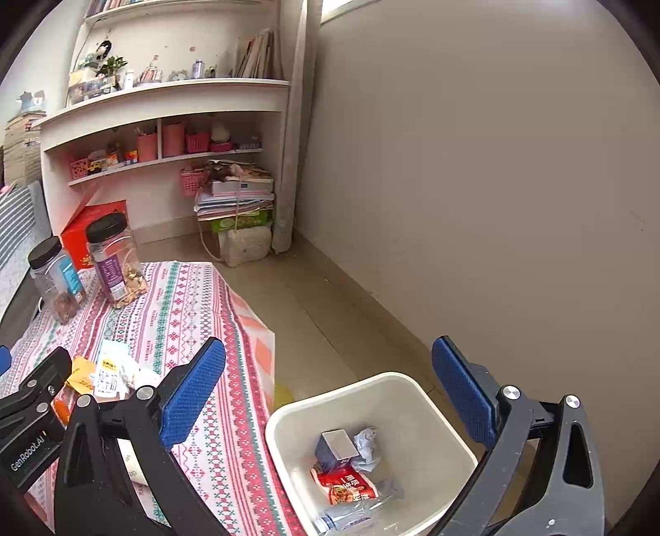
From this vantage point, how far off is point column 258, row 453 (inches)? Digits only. 8.7
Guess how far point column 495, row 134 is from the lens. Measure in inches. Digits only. 14.3
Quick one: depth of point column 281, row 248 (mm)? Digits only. 1065
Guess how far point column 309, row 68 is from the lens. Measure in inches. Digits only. 28.2
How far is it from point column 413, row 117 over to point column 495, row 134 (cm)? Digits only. 22.3
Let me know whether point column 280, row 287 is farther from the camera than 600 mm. Yes.
